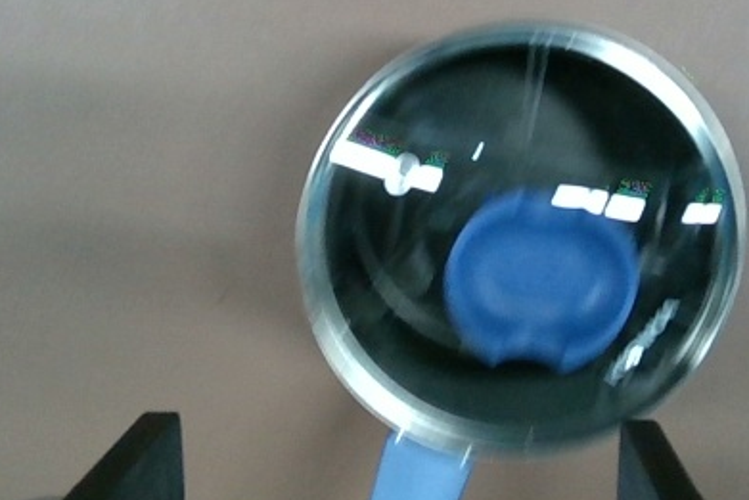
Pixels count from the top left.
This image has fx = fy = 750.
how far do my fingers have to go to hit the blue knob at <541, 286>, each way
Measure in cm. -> Right by 4 centimetres, up by 2 centimetres and forward by 8 centimetres.
